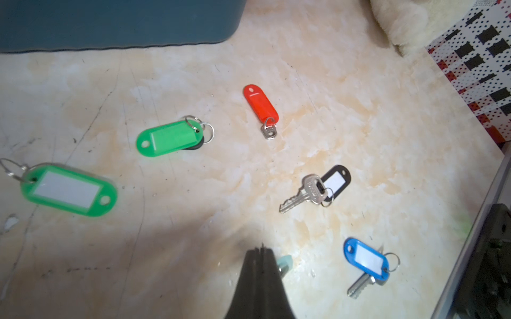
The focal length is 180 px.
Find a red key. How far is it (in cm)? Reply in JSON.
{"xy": [262, 103], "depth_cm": 18.5}
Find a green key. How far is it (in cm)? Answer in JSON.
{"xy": [170, 137], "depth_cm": 14.0}
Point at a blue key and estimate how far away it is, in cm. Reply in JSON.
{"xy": [365, 260], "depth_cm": 16.5}
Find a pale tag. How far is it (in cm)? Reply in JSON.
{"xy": [285, 263], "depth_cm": 14.6}
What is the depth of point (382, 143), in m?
0.233
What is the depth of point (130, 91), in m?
0.148
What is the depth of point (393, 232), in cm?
19.3
